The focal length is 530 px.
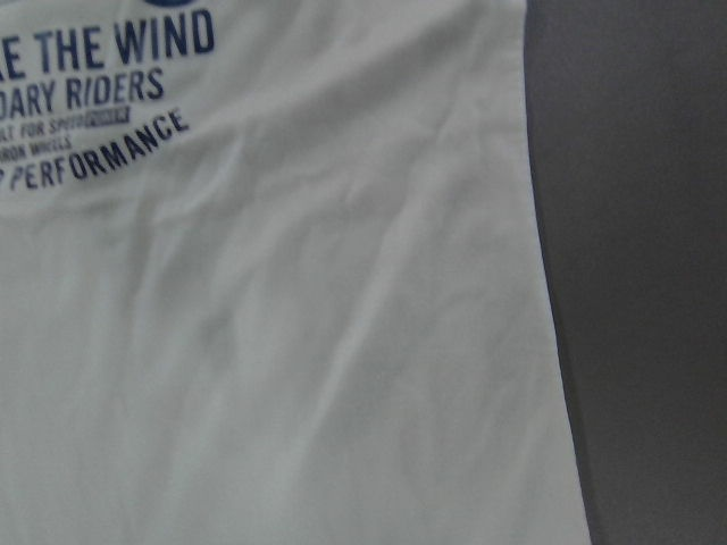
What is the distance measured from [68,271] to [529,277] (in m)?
0.179

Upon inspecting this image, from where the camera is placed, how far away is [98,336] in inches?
8.26

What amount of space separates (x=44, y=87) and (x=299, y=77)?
0.343 feet

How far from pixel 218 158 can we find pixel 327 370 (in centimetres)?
9.1

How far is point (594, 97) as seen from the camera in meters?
0.185

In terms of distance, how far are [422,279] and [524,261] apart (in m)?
0.037

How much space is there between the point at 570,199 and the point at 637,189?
23 millimetres

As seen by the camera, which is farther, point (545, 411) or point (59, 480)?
point (59, 480)

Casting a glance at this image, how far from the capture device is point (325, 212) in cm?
19.7

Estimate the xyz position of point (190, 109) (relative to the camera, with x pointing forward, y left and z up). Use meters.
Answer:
(0.203, 0.067, 0.062)

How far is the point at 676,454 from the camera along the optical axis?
0.609 feet

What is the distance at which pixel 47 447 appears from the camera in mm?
215

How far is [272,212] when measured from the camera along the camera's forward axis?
0.656 feet

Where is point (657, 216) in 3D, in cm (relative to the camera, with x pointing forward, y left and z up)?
(18.3, -10.2, 1.9)

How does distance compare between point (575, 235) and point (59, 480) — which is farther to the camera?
point (59, 480)

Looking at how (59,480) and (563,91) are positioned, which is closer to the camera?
(563,91)

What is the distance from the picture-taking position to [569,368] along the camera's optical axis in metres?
0.189

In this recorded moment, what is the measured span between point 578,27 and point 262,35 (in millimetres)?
115

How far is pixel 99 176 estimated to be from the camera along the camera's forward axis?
0.681ft

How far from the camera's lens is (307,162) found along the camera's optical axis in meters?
0.197

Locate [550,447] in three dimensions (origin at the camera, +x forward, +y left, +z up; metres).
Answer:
(0.190, -0.067, -0.064)
